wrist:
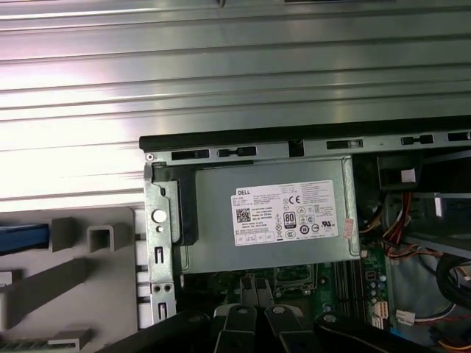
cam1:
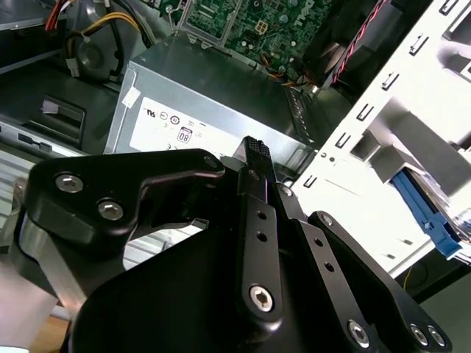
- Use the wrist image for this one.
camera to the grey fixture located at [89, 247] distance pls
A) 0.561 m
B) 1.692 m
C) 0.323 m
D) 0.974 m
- C
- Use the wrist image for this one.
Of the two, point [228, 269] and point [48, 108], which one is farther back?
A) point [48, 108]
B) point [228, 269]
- A
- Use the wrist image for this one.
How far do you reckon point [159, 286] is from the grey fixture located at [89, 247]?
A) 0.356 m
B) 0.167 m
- B
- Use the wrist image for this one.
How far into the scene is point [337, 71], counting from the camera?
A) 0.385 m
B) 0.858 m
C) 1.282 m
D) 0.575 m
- A
